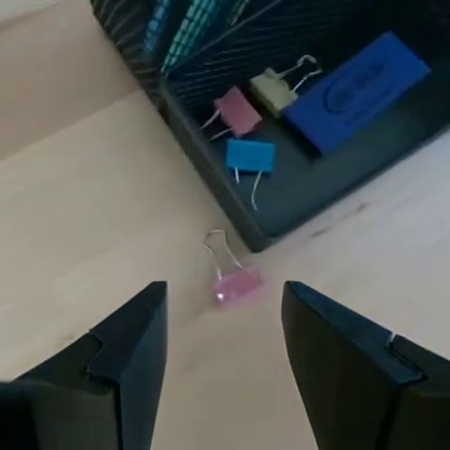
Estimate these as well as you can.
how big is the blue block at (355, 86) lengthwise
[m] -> approximately 0.05 m
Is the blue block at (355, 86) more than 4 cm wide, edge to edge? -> no
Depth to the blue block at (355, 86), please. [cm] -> approximately 14 cm
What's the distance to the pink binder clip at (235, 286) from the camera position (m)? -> approximately 0.14 m
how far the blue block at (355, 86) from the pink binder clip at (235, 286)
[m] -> approximately 0.08 m
